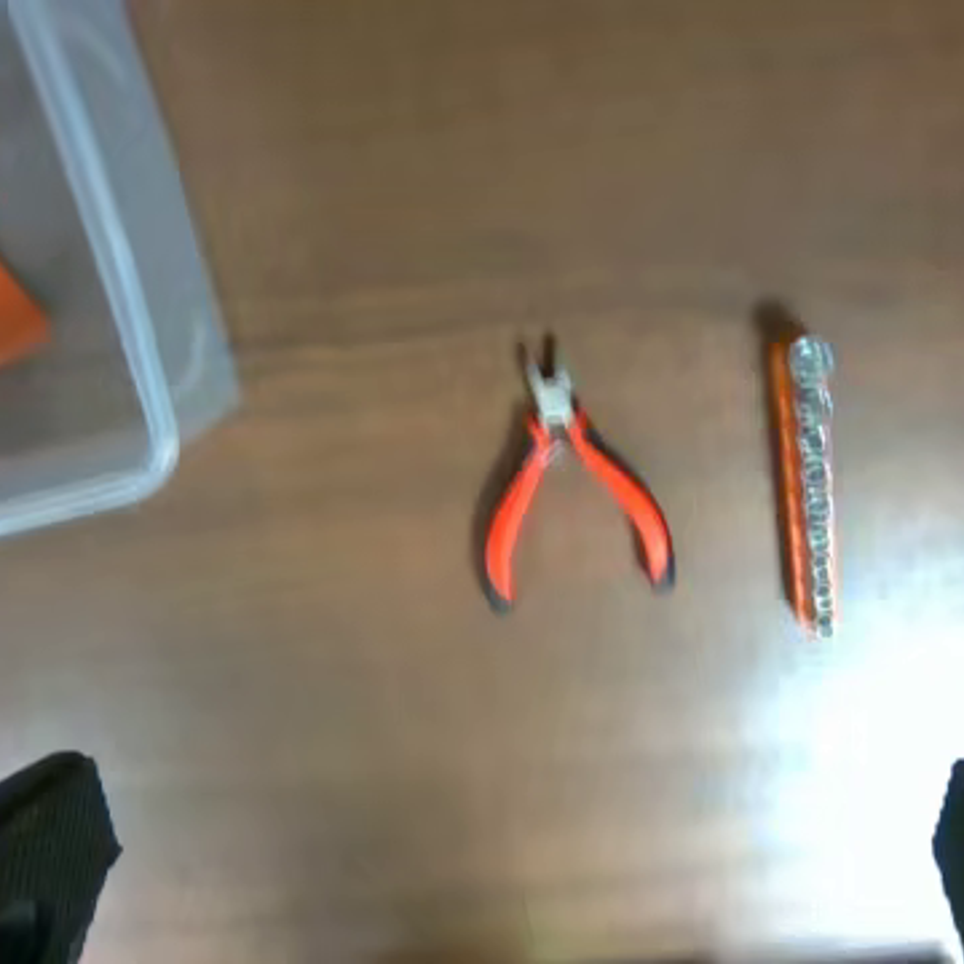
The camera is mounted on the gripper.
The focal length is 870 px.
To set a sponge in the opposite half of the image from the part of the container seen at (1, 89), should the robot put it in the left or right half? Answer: right
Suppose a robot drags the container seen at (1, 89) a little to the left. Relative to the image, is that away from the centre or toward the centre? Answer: away from the centre
